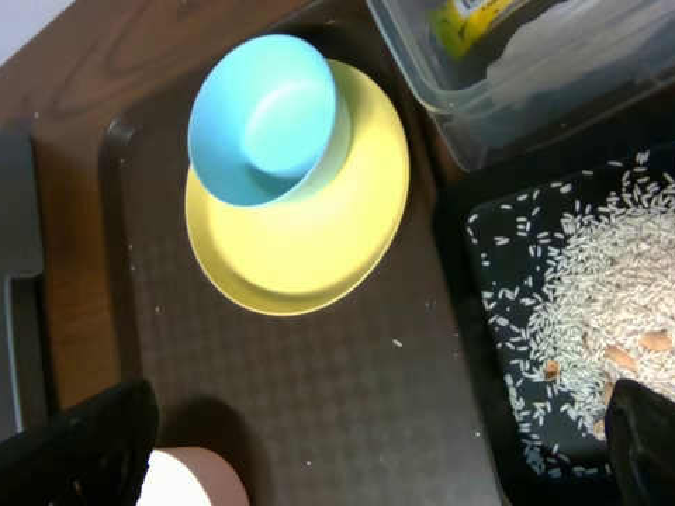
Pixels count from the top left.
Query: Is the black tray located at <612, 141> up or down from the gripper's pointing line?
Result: up
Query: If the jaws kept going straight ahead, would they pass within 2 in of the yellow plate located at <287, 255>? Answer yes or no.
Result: no
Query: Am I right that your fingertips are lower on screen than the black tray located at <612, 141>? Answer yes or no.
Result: yes
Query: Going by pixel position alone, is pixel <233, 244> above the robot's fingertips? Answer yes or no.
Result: yes
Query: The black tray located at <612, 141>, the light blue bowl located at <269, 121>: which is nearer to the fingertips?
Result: the black tray
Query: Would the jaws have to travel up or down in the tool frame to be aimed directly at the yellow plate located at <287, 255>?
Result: down
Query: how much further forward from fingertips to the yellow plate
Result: 9.0 in
